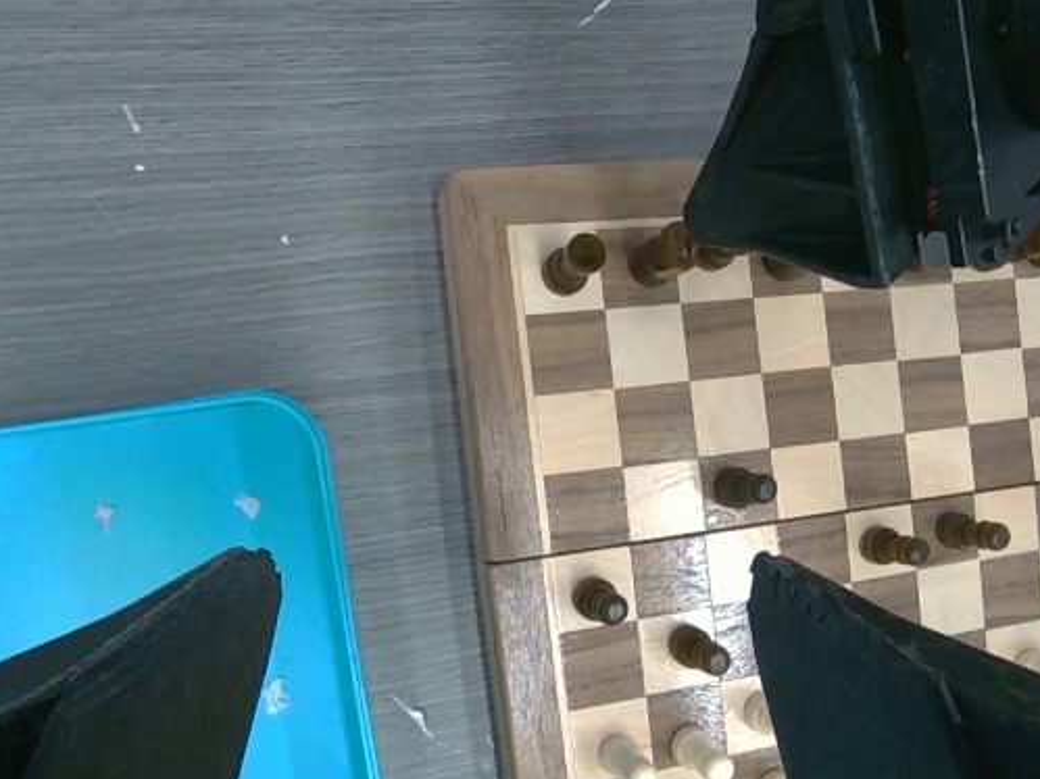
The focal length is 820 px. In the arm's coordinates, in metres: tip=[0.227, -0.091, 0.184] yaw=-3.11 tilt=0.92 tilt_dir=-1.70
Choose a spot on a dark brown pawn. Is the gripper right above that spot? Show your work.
Dark brown pawn: at (599, 600)
Spot straight below the gripper: (422, 528)
Offset right in the image ≈ 0.060 m
Offset up in the image ≈ -0.025 m
Image right, in the arm's axes = (cos(yaw), sin(yaw)) = (cos(-3.11), sin(-3.11)) = (-1.000, -0.032)
Image up, in the arm's axes = (-sin(yaw), cos(yaw)) = (0.032, -1.000)
Move = offset right · image right + offset up · image up = 0.060 · (-1.000, -0.032) + (-0.025) · (0.032, -1.000) = (-0.061, 0.023) m
Goal = tip + move = (0.227, -0.091) + (-0.061, 0.023) = (0.166, -0.068) m
Distance to move = √((-0.061)² + 0.023²) = 0.065 m
Lined up (within 0.02 m)? 0.065 ≥ 0.02, so no
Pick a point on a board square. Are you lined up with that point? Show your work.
Board square: at (655, 413)
Spot straight below the gripper: (422, 528)
Offset right in the image ≈ 0.084 m
Offset up in the image ≈ 0.043 m
Image right, in the arm's axes = (cos(yaw), sin(yaw)) = (cos(-3.11), sin(-3.11)) = (-1.000, -0.032)
Image up, in the arm's axes = (-sin(yaw), cos(yaw)) = (0.032, -1.000)
Move = offset right · image right + offset up · image up = 0.084 · (-1.000, -0.032) + 0.043 · (0.032, -1.000) = (-0.083, -0.046) m
Goal = tip + move = (0.227, -0.091) + (-0.083, -0.046) = (0.144, -0.137) m
Distance to move = √((-0.083)² + (-0.046)²) = 0.095 m
Lined up (within 0.02 m)? 0.095 ≥ 0.02, so no
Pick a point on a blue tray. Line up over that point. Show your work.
Blue tray: at (7, 538)
Spot straight below the gripper: (422, 528)
Offset right in the image ≈ -0.144 m
Offset up in the image ≈ -0.001 m
Image right, in the arm's axes = (cos(yaw), sin(yaw)) = (cos(-3.11), sin(-3.11)) = (-1.000, -0.032)
Image up, in the arm's axes = (-sin(yaw), cos(yaw)) = (0.032, -1.000)
Move = offset right · image right + offset up · image up = -0.144 · (-1.000, -0.032) + (-0.001) · (0.032, -1.000) = (0.144, 0.006) m
Goal = tip + move = (0.227, -0.091) + (0.144, 0.006) = (0.371, -0.085) m
Distance to move = √(0.144² + 0.006²) = 0.144 m
Lined up already (within 0.02 m)? 0.144 ≥ 0.02, so no
